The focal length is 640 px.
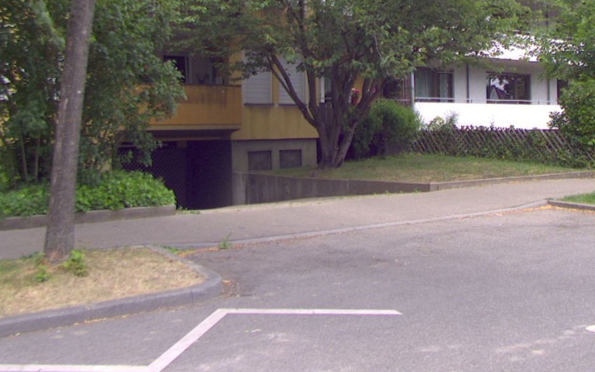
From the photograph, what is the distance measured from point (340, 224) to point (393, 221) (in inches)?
33.6

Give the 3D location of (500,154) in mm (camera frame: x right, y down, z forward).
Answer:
(6062, -892, 18523)

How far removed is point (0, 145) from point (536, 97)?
23804mm

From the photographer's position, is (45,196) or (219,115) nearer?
(45,196)

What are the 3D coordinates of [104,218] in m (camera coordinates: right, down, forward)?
(-2.70, 0.41, 9.32)

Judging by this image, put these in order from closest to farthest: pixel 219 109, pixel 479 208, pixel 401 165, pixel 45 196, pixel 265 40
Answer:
1. pixel 45 196
2. pixel 479 208
3. pixel 265 40
4. pixel 401 165
5. pixel 219 109

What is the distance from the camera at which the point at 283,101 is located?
61.4 ft

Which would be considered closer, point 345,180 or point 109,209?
point 109,209

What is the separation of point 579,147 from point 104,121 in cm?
1221

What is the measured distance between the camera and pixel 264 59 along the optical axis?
49.1ft

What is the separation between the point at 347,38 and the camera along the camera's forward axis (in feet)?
41.1

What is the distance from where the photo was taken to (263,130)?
1836cm

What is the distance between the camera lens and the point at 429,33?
1118 centimetres

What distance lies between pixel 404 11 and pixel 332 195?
467cm

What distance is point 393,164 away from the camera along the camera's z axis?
16.1 m

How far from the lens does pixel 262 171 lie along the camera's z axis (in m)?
17.1

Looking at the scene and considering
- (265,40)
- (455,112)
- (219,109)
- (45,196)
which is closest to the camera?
(45,196)

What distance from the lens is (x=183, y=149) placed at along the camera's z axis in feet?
68.6

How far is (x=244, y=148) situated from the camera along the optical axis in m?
18.1

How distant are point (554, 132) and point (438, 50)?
6848 mm

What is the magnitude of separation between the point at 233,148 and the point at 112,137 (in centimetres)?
754

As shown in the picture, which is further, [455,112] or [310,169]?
[455,112]

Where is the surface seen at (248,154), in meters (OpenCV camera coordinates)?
(-1.36, -0.87, 18.27)
